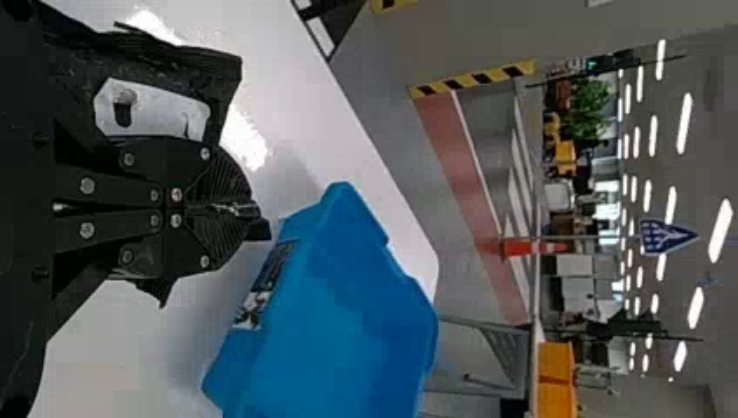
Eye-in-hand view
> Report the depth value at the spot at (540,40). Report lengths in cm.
210.4 centimeters.
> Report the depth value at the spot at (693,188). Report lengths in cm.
556.2 centimeters.
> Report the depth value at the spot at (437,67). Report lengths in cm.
239.8 centimeters.
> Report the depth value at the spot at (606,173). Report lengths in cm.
919.1 centimeters.
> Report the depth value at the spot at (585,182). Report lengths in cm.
926.7 centimeters.
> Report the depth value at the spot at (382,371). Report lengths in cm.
53.5 centimeters.
